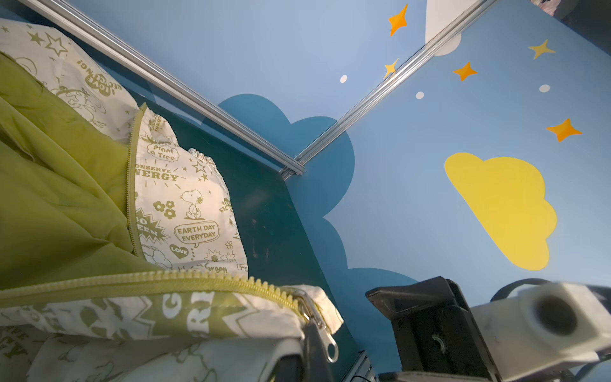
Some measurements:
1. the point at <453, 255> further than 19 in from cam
Yep.
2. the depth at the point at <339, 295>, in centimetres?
79.6 cm.
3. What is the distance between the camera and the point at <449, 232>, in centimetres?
65.3 cm.
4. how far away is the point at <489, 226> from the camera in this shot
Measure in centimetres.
61.0 cm.
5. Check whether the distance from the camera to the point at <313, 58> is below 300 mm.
Nope.
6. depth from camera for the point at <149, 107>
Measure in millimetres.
491 mm.
